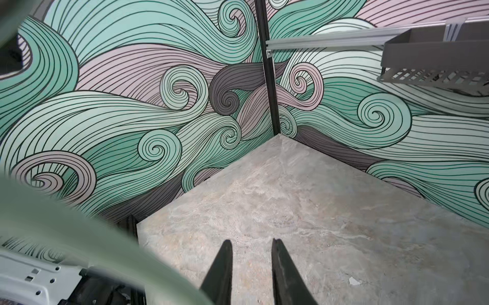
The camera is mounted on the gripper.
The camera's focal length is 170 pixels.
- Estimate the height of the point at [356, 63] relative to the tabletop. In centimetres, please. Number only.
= 32
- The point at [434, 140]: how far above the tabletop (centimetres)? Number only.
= 15
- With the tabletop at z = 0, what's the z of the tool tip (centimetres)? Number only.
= 37
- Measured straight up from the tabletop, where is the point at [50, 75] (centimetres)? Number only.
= 47
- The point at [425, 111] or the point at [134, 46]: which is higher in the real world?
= point at [134, 46]
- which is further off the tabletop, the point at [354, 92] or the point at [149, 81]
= point at [149, 81]
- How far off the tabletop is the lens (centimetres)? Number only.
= 46
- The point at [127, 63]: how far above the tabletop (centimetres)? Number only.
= 45
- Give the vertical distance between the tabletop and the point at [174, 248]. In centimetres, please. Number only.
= 0
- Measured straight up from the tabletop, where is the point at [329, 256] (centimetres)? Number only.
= 0
